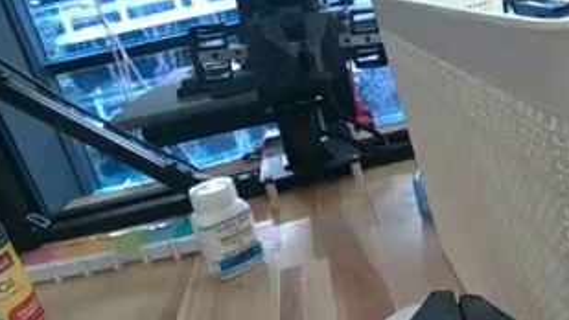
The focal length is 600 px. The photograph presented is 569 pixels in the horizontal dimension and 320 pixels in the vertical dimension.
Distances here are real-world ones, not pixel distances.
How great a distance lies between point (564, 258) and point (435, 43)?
119 millimetres

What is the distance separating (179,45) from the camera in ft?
13.315

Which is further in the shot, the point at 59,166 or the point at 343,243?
the point at 59,166

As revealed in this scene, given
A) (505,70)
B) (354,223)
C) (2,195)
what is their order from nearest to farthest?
(505,70) → (354,223) → (2,195)

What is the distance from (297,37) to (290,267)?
8.51 inches

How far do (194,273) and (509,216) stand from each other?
1.407 ft

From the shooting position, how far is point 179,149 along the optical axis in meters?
1.158

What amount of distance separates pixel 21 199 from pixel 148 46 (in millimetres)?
3392

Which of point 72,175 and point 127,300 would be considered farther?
point 72,175

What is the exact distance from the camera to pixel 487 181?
23.5 cm

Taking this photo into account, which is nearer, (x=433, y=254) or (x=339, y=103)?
(x=433, y=254)

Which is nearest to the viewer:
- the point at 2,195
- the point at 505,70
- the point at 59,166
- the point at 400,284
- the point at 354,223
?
the point at 505,70

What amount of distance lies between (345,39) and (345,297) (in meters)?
0.266

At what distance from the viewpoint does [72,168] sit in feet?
11.512

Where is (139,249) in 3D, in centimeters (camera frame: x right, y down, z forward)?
(-14.6, 9.4, 65.7)

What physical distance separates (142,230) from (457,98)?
0.520 m

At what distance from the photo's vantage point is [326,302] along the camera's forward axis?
47.0cm

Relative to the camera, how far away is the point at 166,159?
791mm

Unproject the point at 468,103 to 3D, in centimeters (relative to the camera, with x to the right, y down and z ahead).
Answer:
(7.0, -2.2, 22.4)

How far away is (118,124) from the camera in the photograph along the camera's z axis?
1139mm

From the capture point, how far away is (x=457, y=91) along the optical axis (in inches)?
9.24

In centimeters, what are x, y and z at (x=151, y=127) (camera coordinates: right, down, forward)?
(-22.4, -5.4, 112.9)

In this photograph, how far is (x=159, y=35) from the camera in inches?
159.49
